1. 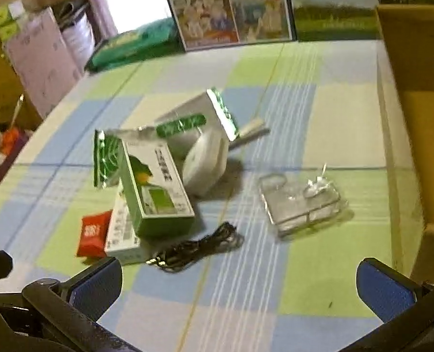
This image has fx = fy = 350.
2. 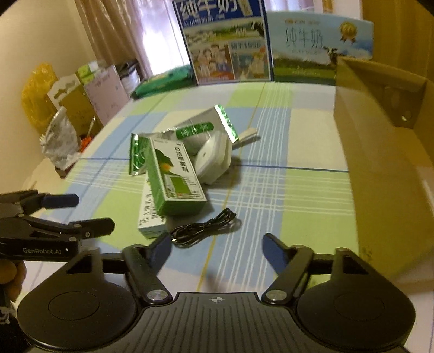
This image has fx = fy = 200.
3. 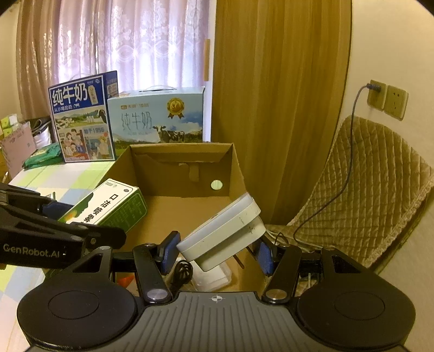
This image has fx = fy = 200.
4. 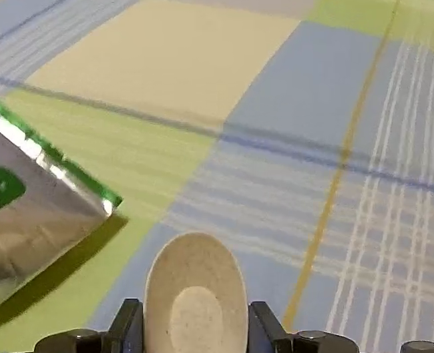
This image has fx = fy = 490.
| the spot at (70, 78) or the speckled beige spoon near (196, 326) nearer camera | the speckled beige spoon near (196, 326) |
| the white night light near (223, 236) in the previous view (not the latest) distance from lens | 11.3 cm |
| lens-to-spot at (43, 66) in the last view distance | 33.9 cm |
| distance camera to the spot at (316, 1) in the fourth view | 43.5 cm |
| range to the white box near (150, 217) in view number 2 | 23.9 cm |
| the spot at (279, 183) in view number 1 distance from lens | 39.0 cm |
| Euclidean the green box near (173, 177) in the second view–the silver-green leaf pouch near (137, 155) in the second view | 14.5 cm |
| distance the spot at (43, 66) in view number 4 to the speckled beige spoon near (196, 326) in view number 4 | 26.1 cm |
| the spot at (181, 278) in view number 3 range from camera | 24.0 cm |
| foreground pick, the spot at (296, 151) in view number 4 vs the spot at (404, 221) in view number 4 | the spot at (404, 221) in view number 4 |
